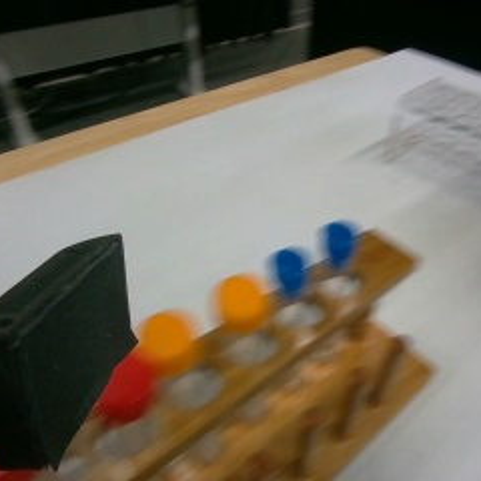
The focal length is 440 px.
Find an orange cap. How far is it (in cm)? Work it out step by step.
Position in the image: (243, 295)
Endpoints: (234, 278), (251, 331)
Apparent span = sqrt((251 - 234)**2 + (331 - 278)**2) = 56 px
Physical span ~ 2.1 cm
Depth = focal length * physical span / apparent span = 440 * 2.1 / 56 = 16.5 cm
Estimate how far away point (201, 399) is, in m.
0.173
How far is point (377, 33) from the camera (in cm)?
141.5
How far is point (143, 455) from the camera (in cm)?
15.6
